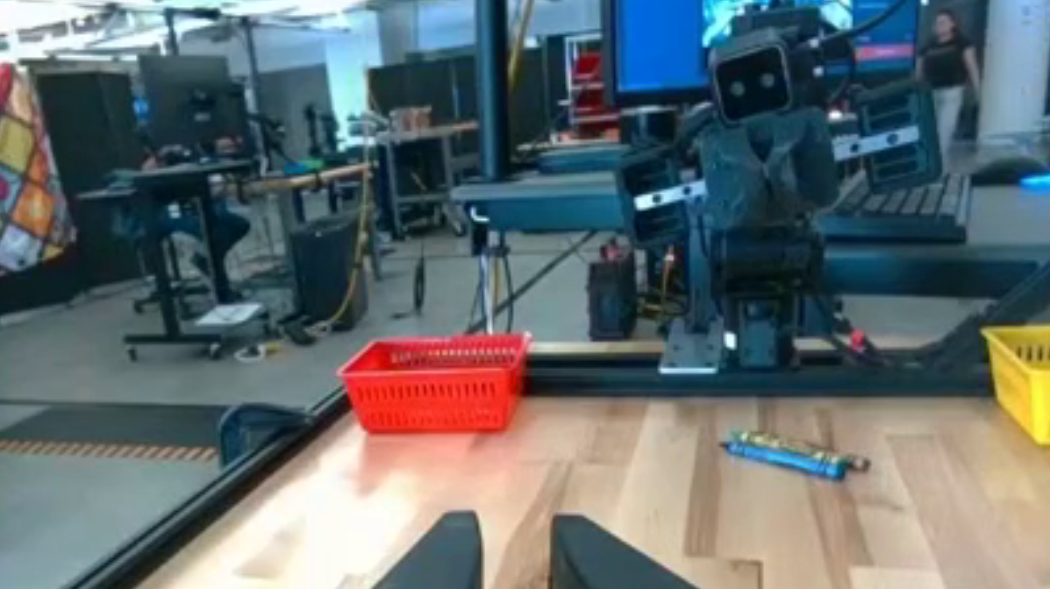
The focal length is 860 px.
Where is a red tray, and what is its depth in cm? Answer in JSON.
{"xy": [427, 385], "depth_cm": 70.3}
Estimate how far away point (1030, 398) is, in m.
0.562
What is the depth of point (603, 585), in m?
0.084
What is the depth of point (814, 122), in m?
0.505
